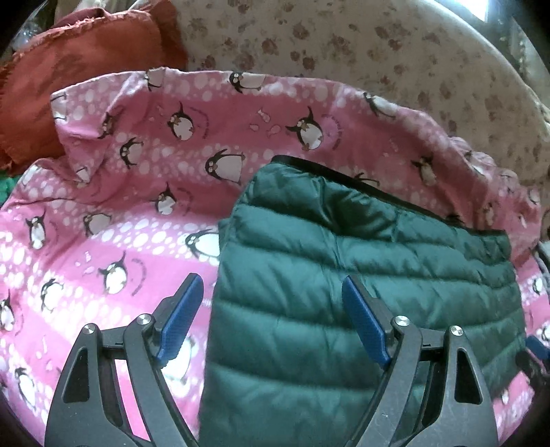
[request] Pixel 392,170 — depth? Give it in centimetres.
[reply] 25.7 centimetres
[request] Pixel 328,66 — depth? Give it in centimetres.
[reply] 24.1 centimetres
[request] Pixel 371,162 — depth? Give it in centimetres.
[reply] 25.8 centimetres
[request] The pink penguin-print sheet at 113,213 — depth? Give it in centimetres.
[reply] 26.0 centimetres
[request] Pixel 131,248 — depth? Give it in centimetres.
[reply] 22.2 centimetres
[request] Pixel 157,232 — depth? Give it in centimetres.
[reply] 24.9 centimetres
